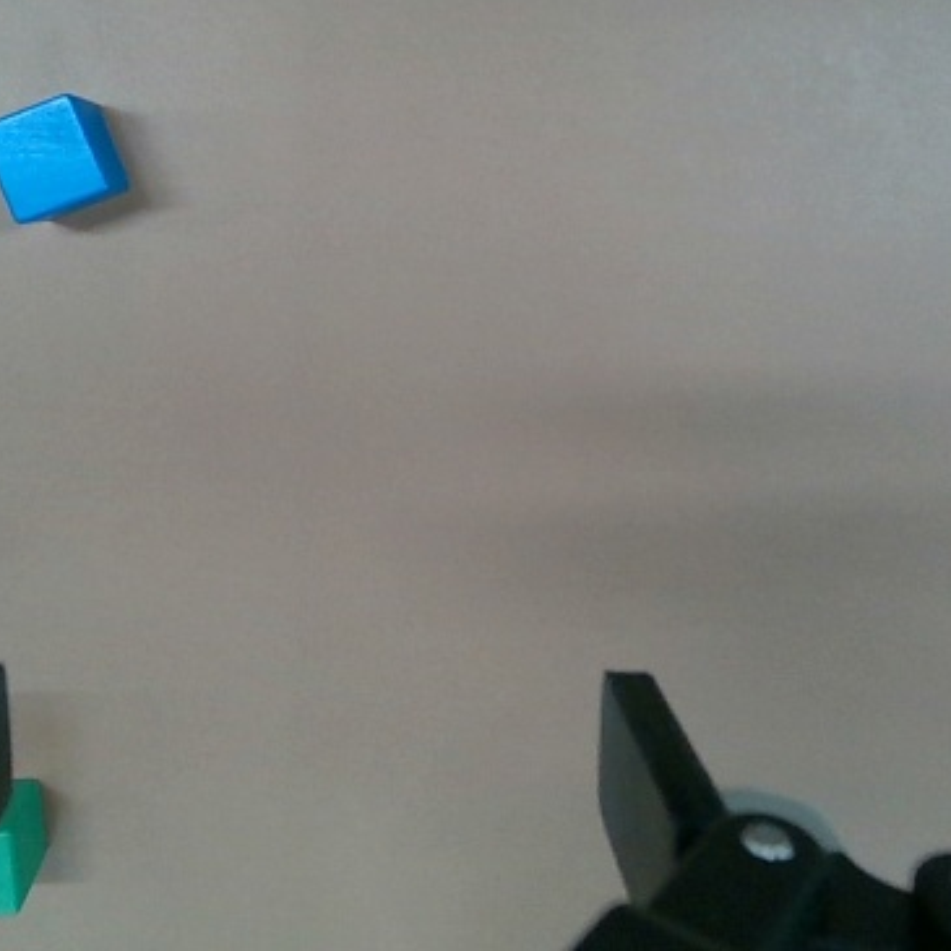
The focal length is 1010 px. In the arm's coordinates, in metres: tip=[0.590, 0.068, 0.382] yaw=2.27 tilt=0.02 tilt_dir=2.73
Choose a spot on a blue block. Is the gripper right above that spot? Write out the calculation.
Blue block: pixel (53, 155)
Going straight down, the gripper lands at: (341, 364)
Offset right in the picture ≈ -0.133 m
Offset up in the picture ≈ 0.111 m
Picture right, in the arm's axes = (cos(yaw), sin(yaw)) = (cos(2.27), sin(2.27)) = (-0.644, 0.765)
Picture up, in the arm's axes = (-sin(yaw), cos(yaw)) = (-0.765, -0.644)
Move = offset right × picture right + offset up × picture up = -0.133 × (-0.644, 0.765) + 0.111 × (-0.765, -0.644) = (0.001, -0.173) m
Target = tip + move = (0.590, 0.068) + (0.001, -0.173) = (0.591, -0.105) m
Length of the move = √(0.001² + (-0.173)²) = 0.173 m
Lined up (within 0.02 m)? 0.173 ≥ 0.02, so no
